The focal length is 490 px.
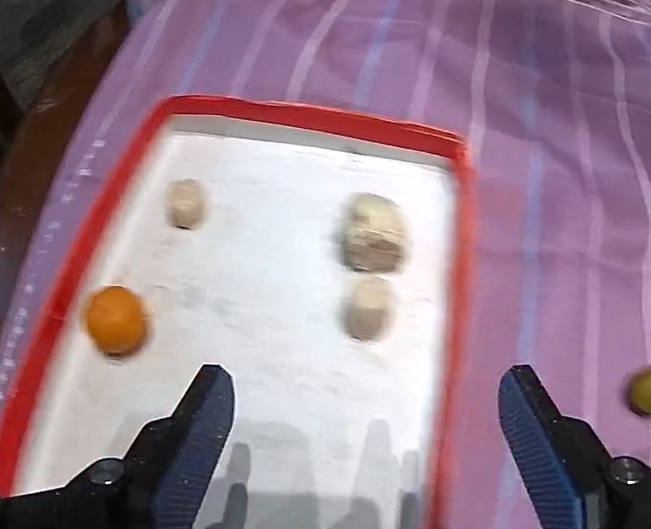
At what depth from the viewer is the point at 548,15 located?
1.328 feet

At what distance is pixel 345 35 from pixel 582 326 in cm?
26.3

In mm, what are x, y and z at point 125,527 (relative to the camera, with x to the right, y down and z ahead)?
(-33, 42, 66)

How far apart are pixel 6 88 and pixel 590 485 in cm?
72.2

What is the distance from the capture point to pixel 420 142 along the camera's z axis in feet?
0.936

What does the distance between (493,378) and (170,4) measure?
34.8 cm

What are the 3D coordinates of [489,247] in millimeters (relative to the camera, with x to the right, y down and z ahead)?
(94, -9, 269)

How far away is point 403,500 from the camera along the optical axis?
0.201 m

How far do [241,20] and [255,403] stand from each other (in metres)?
0.274

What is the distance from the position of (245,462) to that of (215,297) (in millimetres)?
89

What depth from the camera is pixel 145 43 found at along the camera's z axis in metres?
0.328

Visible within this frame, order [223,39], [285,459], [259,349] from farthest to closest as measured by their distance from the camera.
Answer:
1. [223,39]
2. [259,349]
3. [285,459]

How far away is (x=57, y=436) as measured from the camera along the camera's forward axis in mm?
216

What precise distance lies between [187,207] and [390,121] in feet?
0.424

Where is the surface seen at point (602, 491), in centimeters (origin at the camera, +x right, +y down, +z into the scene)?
(4.4, 3.8, 6.4)

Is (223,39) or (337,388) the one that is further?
(223,39)

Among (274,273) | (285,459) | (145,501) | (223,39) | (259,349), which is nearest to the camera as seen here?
(145,501)

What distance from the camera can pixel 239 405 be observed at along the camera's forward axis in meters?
0.226

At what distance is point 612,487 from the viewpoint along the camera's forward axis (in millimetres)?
64

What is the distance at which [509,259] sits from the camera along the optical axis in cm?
26.3

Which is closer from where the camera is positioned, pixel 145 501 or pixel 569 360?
pixel 145 501

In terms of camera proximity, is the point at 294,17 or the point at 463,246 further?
the point at 294,17

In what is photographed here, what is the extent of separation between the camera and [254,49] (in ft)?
1.076
